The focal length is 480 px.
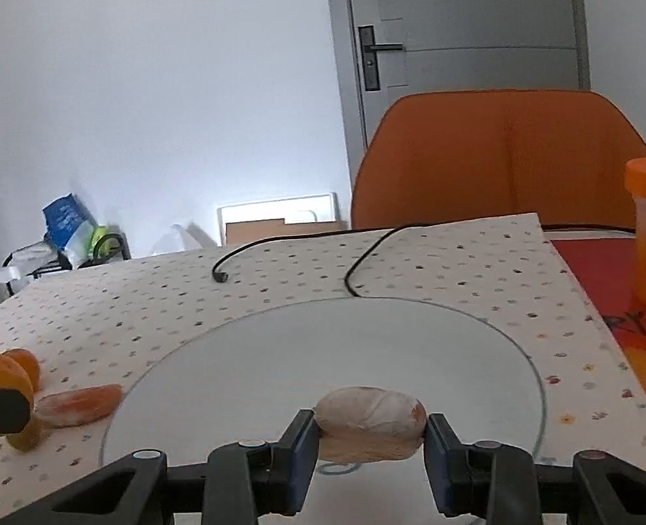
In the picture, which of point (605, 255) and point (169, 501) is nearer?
point (169, 501)

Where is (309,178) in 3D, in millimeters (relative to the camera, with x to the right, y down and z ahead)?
(-51, -306, 1770)

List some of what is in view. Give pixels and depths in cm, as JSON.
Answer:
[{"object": "peeled segment", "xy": [370, 421], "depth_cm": 12.4}]

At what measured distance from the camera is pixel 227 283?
0.478m

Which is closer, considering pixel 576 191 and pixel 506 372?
pixel 506 372

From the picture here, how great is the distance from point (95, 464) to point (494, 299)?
0.302 metres

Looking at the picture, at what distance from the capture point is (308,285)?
17.20 inches

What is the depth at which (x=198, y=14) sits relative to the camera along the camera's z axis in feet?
5.289

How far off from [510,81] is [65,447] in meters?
1.650

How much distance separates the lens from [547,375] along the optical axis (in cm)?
25.2

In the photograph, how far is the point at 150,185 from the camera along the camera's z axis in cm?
188.2

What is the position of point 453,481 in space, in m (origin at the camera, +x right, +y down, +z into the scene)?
(0.027, 0.045, 0.091)

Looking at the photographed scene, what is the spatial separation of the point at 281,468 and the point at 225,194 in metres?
1.813

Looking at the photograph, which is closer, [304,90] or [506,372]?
[506,372]

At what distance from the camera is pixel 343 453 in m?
0.126

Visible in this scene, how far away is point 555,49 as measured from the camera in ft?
4.691

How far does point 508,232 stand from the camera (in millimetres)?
492

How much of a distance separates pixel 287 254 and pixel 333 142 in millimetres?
1253
